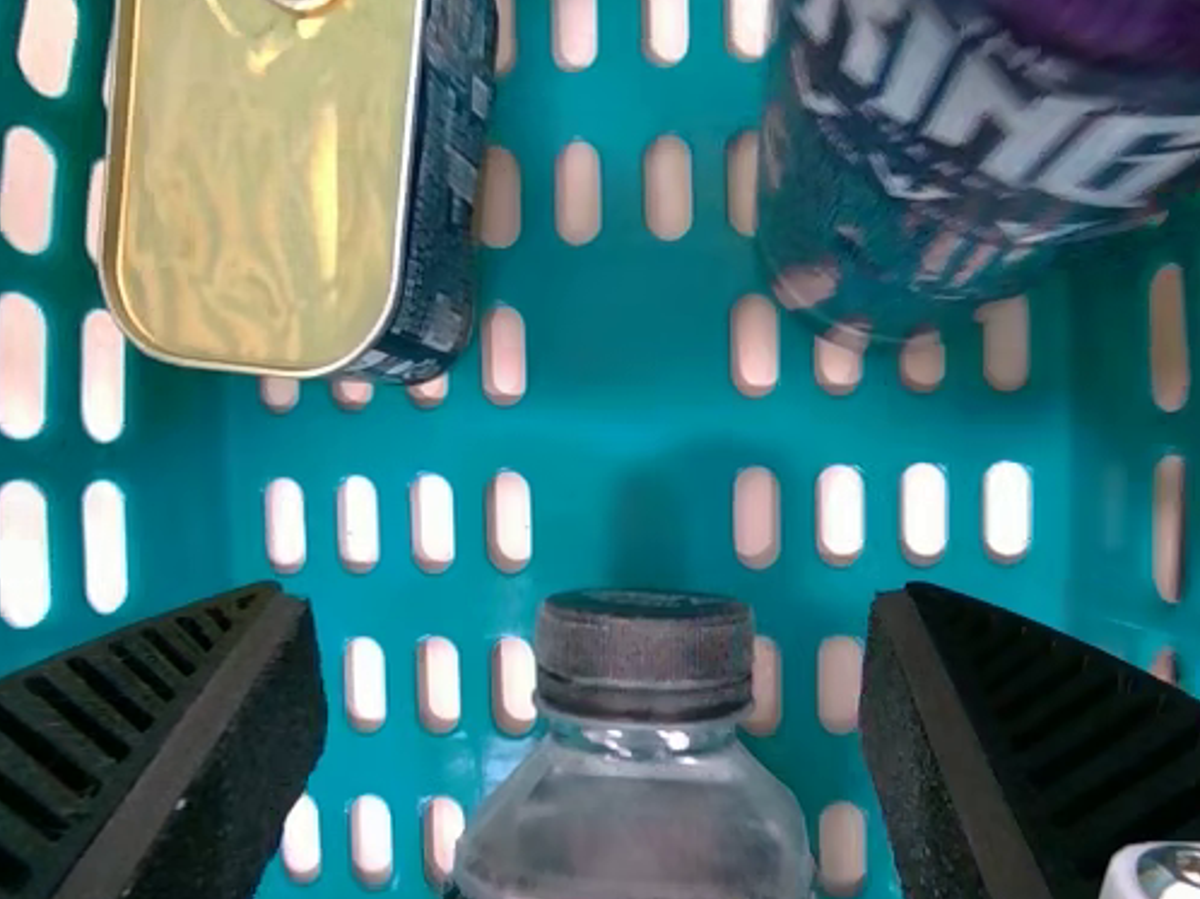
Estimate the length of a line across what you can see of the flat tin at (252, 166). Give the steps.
True size ~ 6.7 cm
Endpoints: (107, 162), (478, 174)
Apparent size = sqrt((478 - 107)**2 + (174 - 162)**2) = 371 px
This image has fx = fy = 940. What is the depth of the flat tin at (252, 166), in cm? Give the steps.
Distance from the camera = focal length * true size / apparent size = 940 * 6.7 / 371 = 17.0 cm
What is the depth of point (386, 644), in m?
0.22
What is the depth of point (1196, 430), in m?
0.16
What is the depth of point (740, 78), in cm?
20.7
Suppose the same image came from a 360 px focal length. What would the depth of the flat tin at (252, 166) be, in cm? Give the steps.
Distance from the camera = focal length * true size / apparent size = 360 * 6.7 / 371 = 6.5 cm
